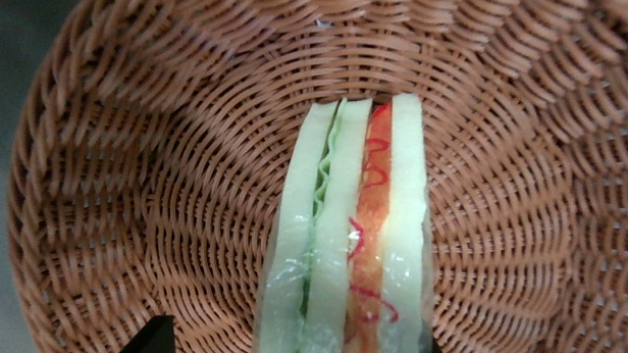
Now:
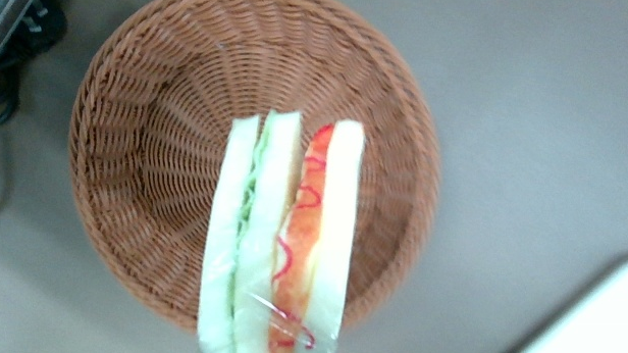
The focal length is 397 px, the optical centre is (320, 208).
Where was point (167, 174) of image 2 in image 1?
[189, 237]
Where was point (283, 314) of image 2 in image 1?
moved
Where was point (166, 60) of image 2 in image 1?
[218, 37]
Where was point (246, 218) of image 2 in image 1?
moved
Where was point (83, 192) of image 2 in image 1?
[26, 265]
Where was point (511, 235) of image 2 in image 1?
out of view
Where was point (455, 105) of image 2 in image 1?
out of view
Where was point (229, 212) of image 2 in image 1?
moved
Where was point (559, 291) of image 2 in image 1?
out of view
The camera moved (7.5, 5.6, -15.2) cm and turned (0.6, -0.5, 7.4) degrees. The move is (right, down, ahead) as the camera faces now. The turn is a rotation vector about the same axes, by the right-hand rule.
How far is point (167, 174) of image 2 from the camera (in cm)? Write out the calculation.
Match in image 1: (189, 237)
Lens distortion: small
With the camera's turn undone = (189, 237) rotated by (-0.6, 0.5, -7.4) degrees = (198, 257)
Disparity in y = 257 − 174 = 83 px
Pixels from centre = 257 − 208 = 49 px
Depth = (focal length × move down − pixels from centre × move ahead) ÷ disparity = (397 × 5.6 − 49 × (-15.2)) ÷ 83 = (2223.2 − (-744.8)) ÷ 83 = 2968 ÷ 83 = 35.8 cm
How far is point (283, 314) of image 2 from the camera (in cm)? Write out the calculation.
Match in image 1: it moved, so can't triangulate
Depth by eye ≈ 11.2 cm
